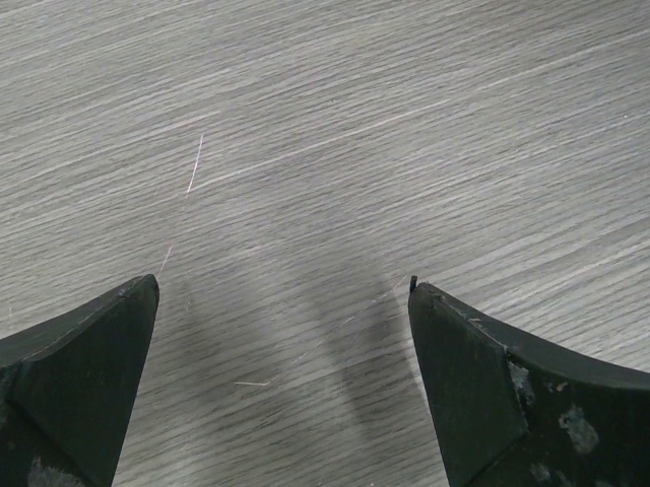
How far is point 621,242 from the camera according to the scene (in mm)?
188

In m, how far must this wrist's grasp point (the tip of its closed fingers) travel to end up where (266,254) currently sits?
0.034

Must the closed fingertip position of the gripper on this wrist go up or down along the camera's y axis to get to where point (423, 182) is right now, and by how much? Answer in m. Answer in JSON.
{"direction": "up", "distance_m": 0.044}

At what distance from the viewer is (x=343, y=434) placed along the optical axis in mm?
159

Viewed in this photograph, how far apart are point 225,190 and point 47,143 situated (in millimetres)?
86

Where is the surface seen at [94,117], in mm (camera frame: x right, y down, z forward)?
(-106, -58, 194)

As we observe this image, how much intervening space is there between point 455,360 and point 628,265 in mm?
117

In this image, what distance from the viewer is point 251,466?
0.154 m

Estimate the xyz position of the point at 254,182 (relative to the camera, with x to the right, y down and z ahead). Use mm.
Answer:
(-31, -26, 188)

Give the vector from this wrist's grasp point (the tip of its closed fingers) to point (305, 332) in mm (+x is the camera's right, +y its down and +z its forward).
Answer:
(8, 17, 21)

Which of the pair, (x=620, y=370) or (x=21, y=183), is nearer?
(x=620, y=370)

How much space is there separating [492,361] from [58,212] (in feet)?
0.575

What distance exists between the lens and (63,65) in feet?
0.661

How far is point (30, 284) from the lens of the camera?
0.554ft

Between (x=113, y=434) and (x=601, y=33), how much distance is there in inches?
10.52

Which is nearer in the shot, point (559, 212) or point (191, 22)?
point (559, 212)

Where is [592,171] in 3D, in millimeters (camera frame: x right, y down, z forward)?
(115, -31, 198)

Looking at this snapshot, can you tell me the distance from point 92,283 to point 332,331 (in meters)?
0.098

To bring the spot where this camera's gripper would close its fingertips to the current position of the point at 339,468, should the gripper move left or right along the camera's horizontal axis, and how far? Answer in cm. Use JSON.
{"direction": "right", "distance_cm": 2.1}

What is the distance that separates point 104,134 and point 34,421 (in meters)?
0.149

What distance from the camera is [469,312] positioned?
0.381ft

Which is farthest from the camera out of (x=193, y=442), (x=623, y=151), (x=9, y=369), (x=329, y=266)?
(x=623, y=151)

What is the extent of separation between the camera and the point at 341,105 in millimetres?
202

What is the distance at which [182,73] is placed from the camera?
203mm

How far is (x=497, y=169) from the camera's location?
0.196 meters

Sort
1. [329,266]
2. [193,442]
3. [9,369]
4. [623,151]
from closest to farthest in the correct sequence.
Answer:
1. [9,369]
2. [193,442]
3. [329,266]
4. [623,151]

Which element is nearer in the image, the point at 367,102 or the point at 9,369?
the point at 9,369
